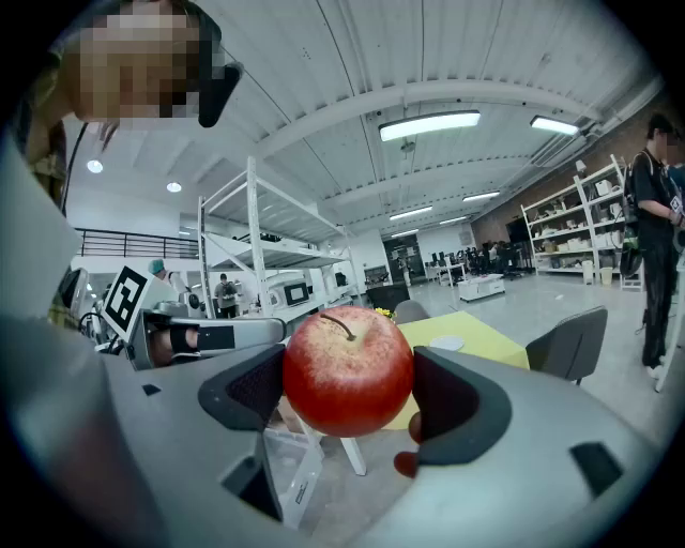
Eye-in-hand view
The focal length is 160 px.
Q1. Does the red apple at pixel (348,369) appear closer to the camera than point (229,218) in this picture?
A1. Yes.

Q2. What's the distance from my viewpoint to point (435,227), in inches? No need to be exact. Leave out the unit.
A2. 212

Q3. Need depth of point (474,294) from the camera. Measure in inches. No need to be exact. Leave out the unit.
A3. 118

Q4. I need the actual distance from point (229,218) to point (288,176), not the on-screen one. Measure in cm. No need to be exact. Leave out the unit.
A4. 148

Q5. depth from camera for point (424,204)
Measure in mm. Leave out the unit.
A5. 4762

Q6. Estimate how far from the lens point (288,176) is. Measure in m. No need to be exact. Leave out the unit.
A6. 2.29

